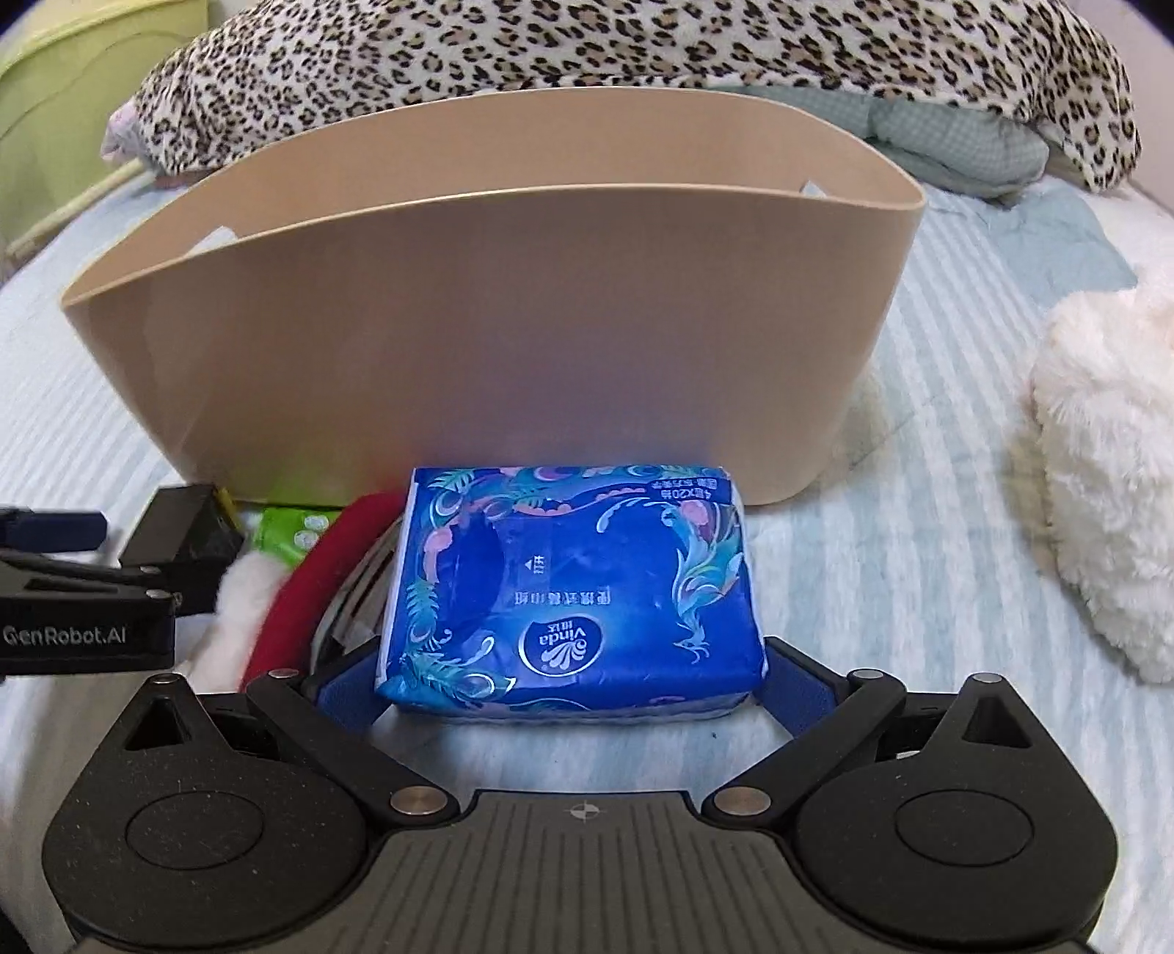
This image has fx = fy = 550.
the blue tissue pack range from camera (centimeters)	13.5
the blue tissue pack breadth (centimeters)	9.2
